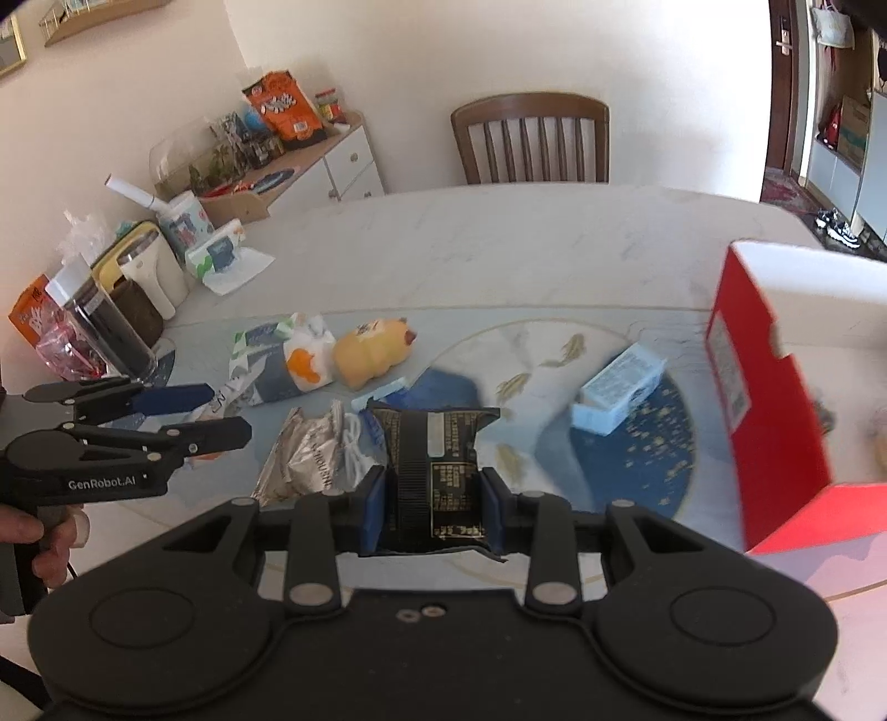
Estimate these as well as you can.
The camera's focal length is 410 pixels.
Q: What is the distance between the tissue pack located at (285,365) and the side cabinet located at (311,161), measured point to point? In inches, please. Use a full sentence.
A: A string stretched from the tissue pack located at (285,365) to the side cabinet located at (311,161) would measure 30.2 inches.
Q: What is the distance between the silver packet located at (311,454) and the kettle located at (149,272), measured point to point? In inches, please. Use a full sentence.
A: A string stretched from the silver packet located at (311,454) to the kettle located at (149,272) would measure 18.8 inches.
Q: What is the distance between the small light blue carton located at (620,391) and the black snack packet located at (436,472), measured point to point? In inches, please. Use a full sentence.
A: A string stretched from the small light blue carton located at (620,391) to the black snack packet located at (436,472) would measure 8.1 inches.
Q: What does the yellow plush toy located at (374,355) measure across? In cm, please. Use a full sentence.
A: The real width of the yellow plush toy located at (374,355) is roughly 4.8 centimeters.
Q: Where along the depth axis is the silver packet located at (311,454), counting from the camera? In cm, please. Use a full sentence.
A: The camera is separated from the silver packet located at (311,454) by 30.0 centimeters.
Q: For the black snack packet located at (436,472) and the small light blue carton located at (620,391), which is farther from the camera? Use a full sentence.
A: Comparing the small light blue carton located at (620,391) and the black snack packet located at (436,472), the more distant object is the small light blue carton.
